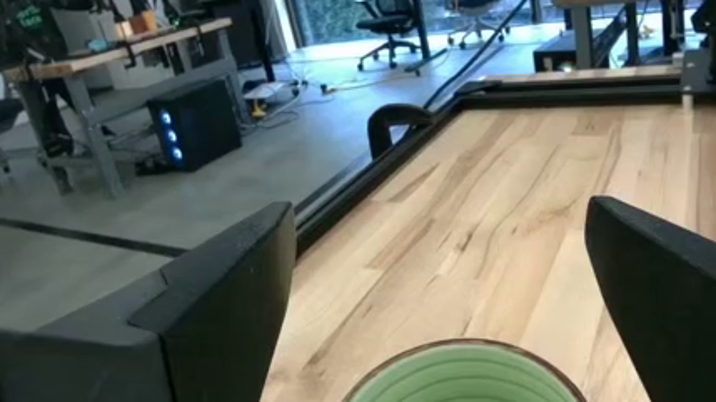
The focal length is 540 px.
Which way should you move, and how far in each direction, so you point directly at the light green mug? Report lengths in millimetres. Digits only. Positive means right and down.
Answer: [-4, +92]
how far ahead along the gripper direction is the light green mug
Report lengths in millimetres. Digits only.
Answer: 47
